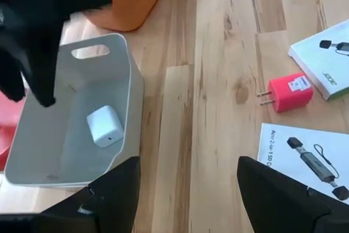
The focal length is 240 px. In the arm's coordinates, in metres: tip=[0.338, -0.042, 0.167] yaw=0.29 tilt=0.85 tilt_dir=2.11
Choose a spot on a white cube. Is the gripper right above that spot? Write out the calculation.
White cube: pixel (105, 126)
Where the gripper would land: (226, 214)
Gap right in the image ≈ -0.148 m
Gap up in the image ≈ 0.116 m
Image right, in the arm's axes = (cos(yaw), sin(yaw)) = (cos(0.29), sin(0.29)) = (0.958, 0.286)
Image up, in the arm's axes = (-sin(yaw), cos(yaw)) = (-0.286, 0.958)
Move = gap right · image right + gap up · image up = -0.148 · (0.958, 0.286) + 0.116 · (-0.286, 0.958) = (-0.175, 0.069) m
New position = tip + move = (0.338, -0.042) + (-0.175, 0.069) = (0.163, 0.027) m
Distance to move = √((-0.175)² + 0.069²) = 0.188 m
Lined up (within 0.02 m)? 0.188 ≥ 0.02, so no
